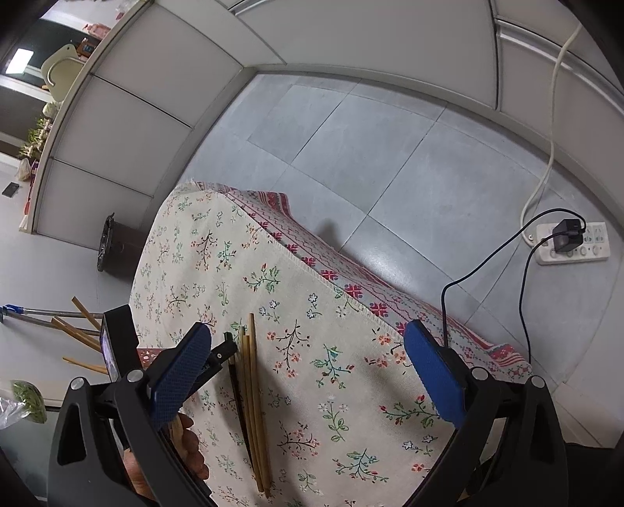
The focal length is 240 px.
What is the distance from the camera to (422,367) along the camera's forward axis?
9.0cm

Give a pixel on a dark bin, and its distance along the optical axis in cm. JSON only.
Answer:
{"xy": [113, 244], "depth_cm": 80.2}

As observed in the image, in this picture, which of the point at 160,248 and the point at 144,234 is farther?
the point at 144,234

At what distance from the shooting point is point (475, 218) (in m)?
0.378

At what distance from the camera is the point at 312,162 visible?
622mm

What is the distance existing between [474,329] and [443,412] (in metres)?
0.391

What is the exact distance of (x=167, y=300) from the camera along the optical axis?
36.6 centimetres

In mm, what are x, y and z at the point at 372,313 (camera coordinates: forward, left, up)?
(194, -54, -47)

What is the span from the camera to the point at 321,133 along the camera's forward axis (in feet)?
2.060

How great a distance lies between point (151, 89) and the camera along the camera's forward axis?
691 millimetres

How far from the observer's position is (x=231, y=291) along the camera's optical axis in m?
0.290

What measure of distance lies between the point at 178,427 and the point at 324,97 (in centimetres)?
85.8

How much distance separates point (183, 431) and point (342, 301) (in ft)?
0.652

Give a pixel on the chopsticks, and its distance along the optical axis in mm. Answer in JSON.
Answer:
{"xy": [254, 398], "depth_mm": 236}

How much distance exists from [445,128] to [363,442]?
23.72 inches

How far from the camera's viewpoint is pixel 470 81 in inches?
11.13

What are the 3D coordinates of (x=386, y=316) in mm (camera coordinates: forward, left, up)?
(194, -68, -50)

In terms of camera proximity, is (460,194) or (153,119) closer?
(460,194)

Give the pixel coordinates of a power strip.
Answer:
(596, 250)
